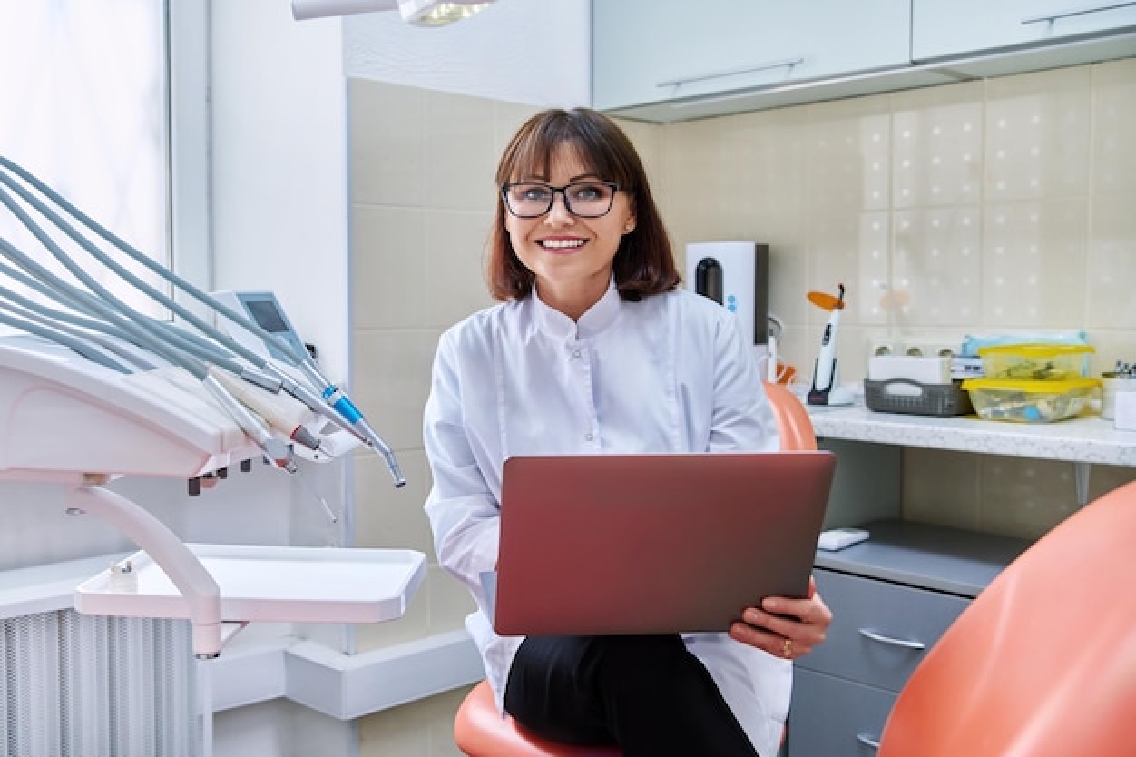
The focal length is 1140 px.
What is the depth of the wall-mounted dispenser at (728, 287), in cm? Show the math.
Edges: (752, 241), (752, 344)
True size ≈ 24.4 cm
Size in pixels = 344 − 241 = 103 px
Distance from the camera = focal length × true size ÷ size in pixels = 1140 × 24.4 ÷ 103 = 270.1 cm
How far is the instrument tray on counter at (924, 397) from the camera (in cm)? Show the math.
Edges: (864, 393), (970, 401)
True size ≈ 21.0 cm
Size in pixels = √((970 − 864)² + (401 − 393)²) = 106 px
Distance from the camera = focal length × true size ÷ size in pixels = 1140 × 21.0 ÷ 106 = 225.8 cm
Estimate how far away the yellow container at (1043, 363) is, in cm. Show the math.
Edges: (978, 353), (1093, 353)
True size ≈ 22.0 cm
Size in pixels = 1093 − 978 = 115 px
Distance from the camera = focal length × true size ÷ size in pixels = 1140 × 22.0 ÷ 115 = 218.1 cm
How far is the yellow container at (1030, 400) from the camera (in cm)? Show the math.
Edges: (962, 388), (1101, 388)
True size ≈ 26.0 cm
Size in pixels = 1101 − 962 = 139 px
Distance from the camera = focal length × true size ÷ size in pixels = 1140 × 26.0 ÷ 139 = 213.2 cm
